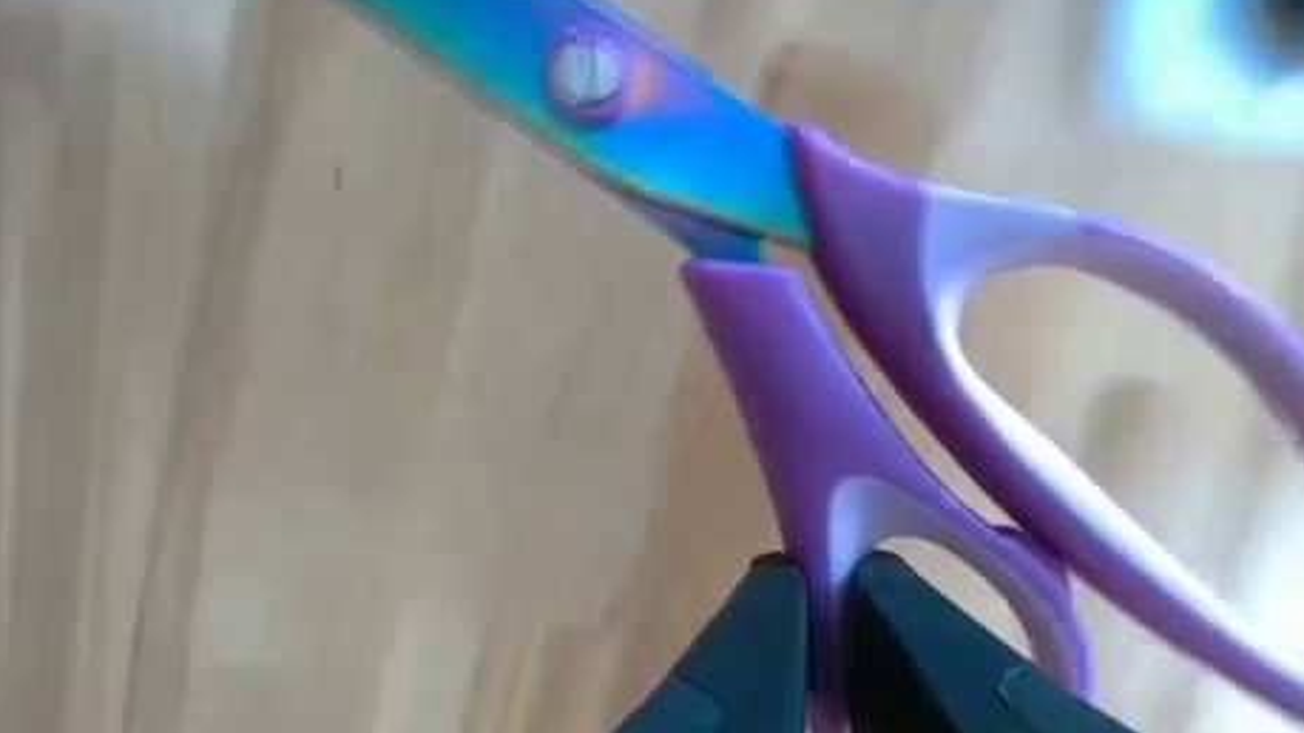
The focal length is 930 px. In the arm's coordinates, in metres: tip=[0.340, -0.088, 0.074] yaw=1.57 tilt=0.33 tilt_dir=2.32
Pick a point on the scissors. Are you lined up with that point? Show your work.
Scissors: at (938, 345)
Where the gripper would land: (690, 476)
Gap right in the image: about 0.012 m
Gap up in the image: about 0.029 m
Image right, in the arm's axes = (cos(yaw), sin(yaw)) = (cos(1.57), sin(1.57)) = (0.001, 1.000)
Image up, in the arm's axes = (-sin(yaw), cos(yaw)) = (-1.000, 0.001)
Move = gap right * image right + gap up * image up = 0.012 * (0.001, 1.000) + 0.029 * (-1.000, 0.001) = (-0.029, 0.012) m
Target = tip + move = (0.340, -0.088) + (-0.029, 0.012) = (0.311, -0.076) m
Length of the move = sqrt((-0.029)^2 + 0.012^2) = 0.031 m
Lined up (within 0.02 m)? 0.031 >= 0.02, so no
